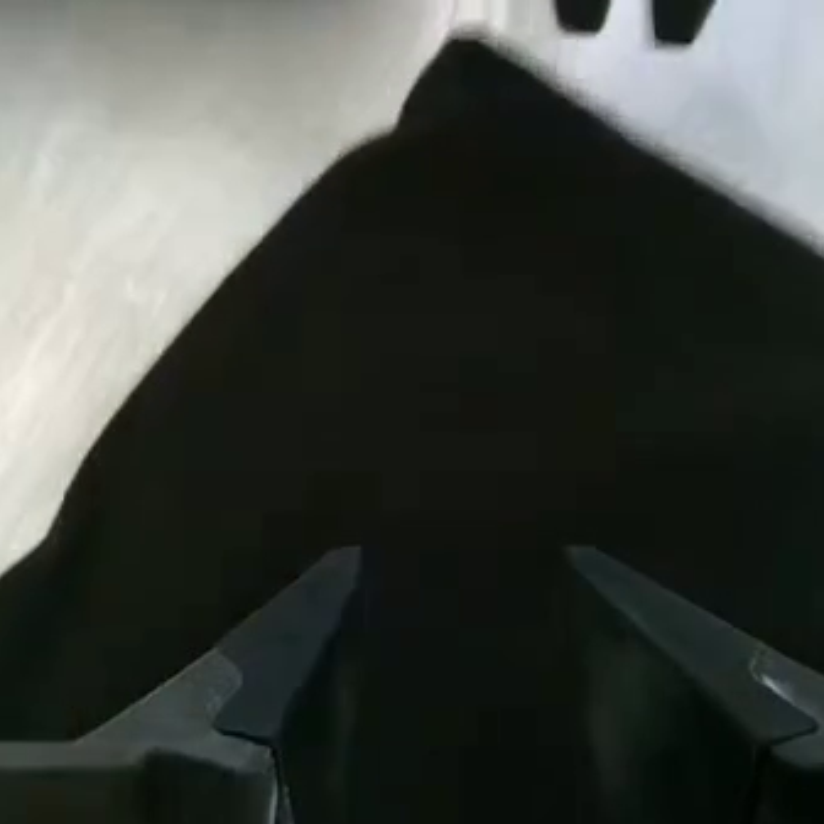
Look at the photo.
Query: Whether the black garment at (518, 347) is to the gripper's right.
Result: Yes.
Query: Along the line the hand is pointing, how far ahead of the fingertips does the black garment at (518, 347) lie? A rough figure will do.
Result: 0.11 m in the pointing direction.
